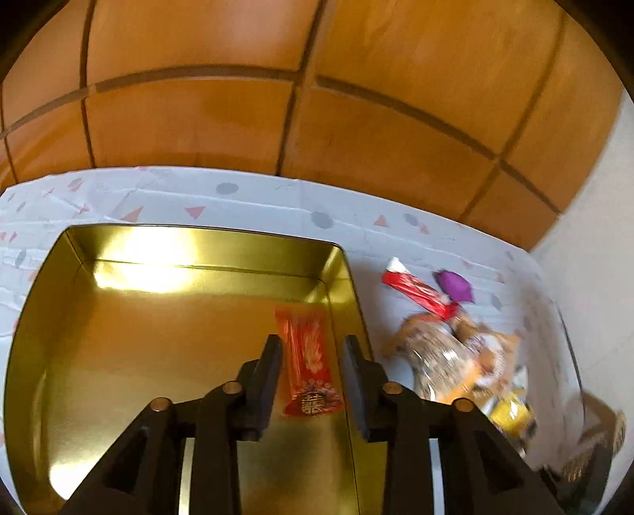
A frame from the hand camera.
Point to a small snack.
x=307, y=369
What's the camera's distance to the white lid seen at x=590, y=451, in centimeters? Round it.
can't see any white lid
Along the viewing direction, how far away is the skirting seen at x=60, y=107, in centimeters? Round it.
not visible
